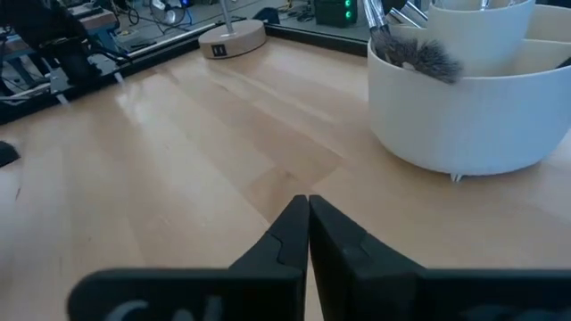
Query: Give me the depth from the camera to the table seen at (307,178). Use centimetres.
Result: Looks like 22.3 centimetres.
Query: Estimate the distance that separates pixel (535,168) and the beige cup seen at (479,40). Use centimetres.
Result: Somewhere around 10.1 centimetres.
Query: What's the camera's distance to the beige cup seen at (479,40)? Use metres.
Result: Maybe 0.161 metres.
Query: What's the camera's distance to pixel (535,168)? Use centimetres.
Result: Somewhere near 19.4 centimetres.
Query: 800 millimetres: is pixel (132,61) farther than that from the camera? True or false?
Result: False.
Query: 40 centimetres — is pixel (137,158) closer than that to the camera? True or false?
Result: True.
